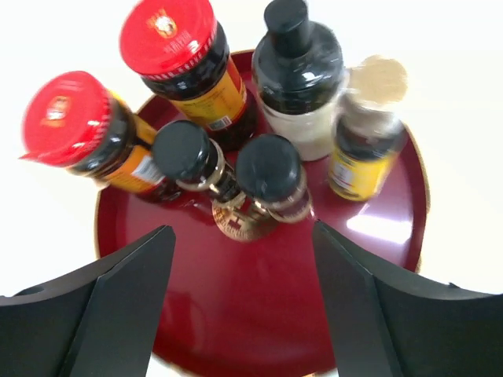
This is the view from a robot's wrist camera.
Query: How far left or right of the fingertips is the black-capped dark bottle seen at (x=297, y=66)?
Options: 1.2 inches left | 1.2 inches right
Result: 1.2 inches right
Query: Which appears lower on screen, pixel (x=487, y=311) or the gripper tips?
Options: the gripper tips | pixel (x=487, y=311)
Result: pixel (x=487, y=311)
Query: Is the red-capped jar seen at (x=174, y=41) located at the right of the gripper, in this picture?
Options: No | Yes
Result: No
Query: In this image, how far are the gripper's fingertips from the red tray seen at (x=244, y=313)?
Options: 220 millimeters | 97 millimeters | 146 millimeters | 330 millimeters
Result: 146 millimeters
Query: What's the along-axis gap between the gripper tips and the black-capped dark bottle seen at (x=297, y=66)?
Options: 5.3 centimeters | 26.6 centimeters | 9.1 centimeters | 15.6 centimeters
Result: 9.1 centimeters
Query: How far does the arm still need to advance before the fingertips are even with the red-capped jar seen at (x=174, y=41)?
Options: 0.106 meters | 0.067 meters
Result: 0.106 meters
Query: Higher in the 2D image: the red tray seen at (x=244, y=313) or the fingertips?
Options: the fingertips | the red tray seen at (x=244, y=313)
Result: the fingertips
